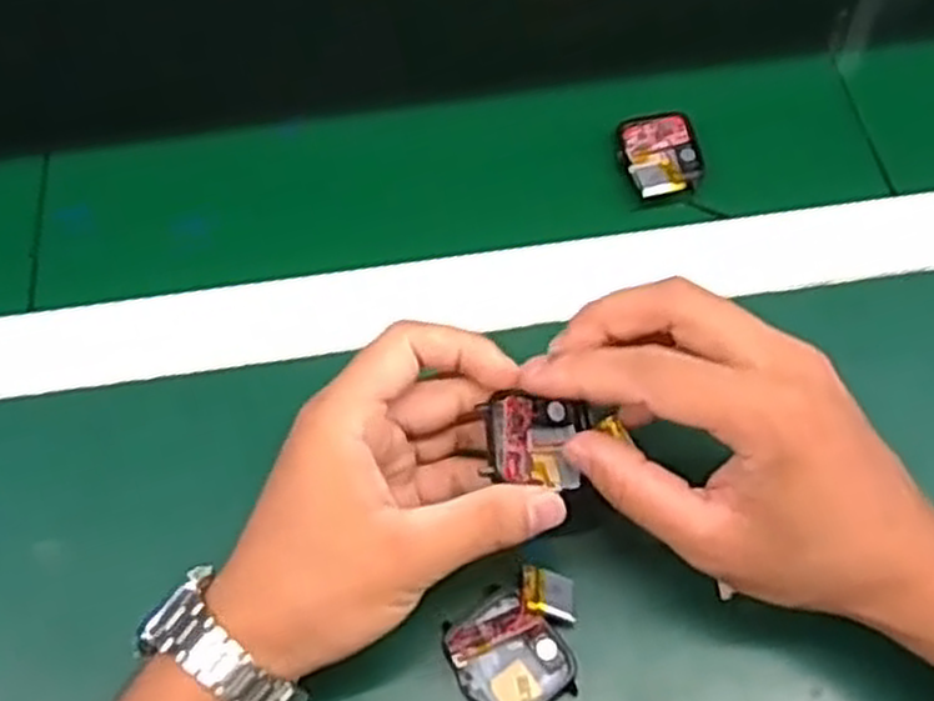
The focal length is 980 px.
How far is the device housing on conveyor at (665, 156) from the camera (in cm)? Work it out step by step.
Opposite edges: (648, 115), (667, 198)
Real size: about 4.1 cm
Size in pixels = sqrt((667 - 648)^2 + (198 - 115)^2) = 85 px
Depth = focal length * real size / size in pixels = 980 * 4.1 / 85 = 47.3 cm
